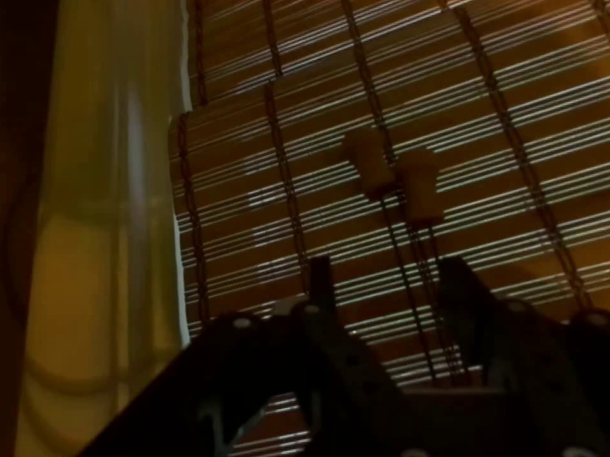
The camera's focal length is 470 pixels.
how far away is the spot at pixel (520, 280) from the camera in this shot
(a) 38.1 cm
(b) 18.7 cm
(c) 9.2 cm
b
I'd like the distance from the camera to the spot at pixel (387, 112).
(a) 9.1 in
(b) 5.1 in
a
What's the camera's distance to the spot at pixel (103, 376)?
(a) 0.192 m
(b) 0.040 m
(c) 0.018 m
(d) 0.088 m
a
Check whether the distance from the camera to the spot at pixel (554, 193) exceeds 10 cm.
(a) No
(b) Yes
b
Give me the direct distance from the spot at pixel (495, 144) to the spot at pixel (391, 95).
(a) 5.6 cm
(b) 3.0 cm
a
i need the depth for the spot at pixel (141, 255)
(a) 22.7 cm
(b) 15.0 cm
a
